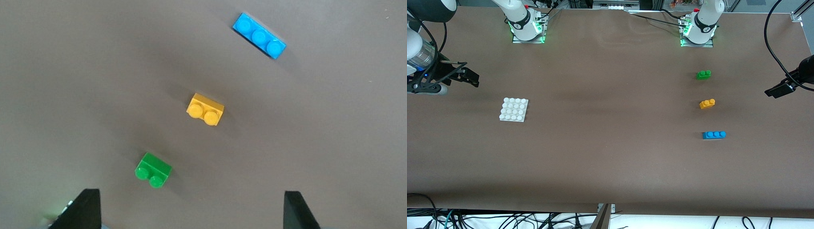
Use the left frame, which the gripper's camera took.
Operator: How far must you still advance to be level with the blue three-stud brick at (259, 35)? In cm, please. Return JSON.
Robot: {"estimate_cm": 37.0}
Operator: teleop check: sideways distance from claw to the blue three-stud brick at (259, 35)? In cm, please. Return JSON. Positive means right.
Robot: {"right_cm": 8.7}
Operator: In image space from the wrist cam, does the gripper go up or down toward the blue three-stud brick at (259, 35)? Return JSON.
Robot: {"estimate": "up"}
